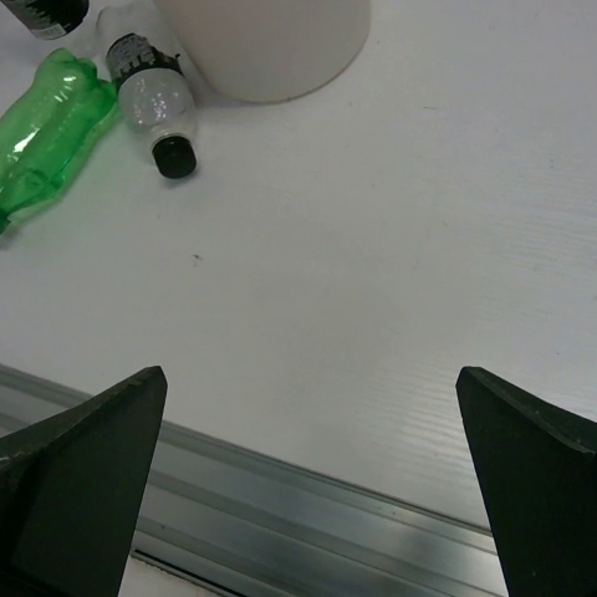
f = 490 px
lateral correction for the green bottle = Left.
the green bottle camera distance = 15 in.
